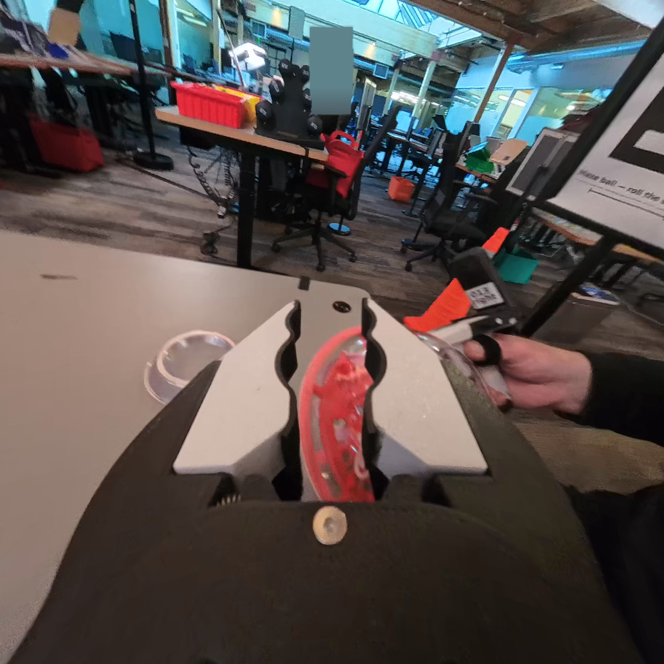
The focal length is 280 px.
Operator: Tell me the distance from the camera to the spot at (50,496).
Robot: 20.8 centimetres
Operator: The spot at (574,305) and the sign board at (628,144): which one is nearer to the camera?
Robot: the sign board at (628,144)
Operator: Say which is nearer to the lens: the spot at (337,493) or the spot at (47,549).
Robot: the spot at (337,493)
Operator: Pick the nearer of the spot at (569,335) and the spot at (20,279).
Robot: the spot at (20,279)
Operator: What is the depth value of the spot at (237,559)?
Robot: 4.5 centimetres
Operator: Any idea how far the spot at (574,305) is from the sign board at (628,144)?
Robot: 192.4 centimetres
